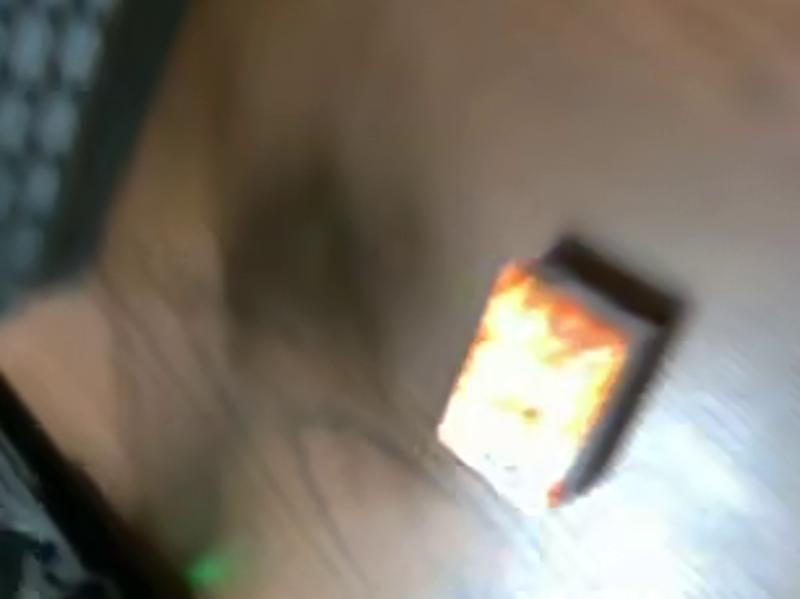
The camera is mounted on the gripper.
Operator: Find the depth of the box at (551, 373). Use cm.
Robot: About 27.2 cm
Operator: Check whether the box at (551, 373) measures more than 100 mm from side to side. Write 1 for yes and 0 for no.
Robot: 0
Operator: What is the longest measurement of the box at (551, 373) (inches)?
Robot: About 3.5 in
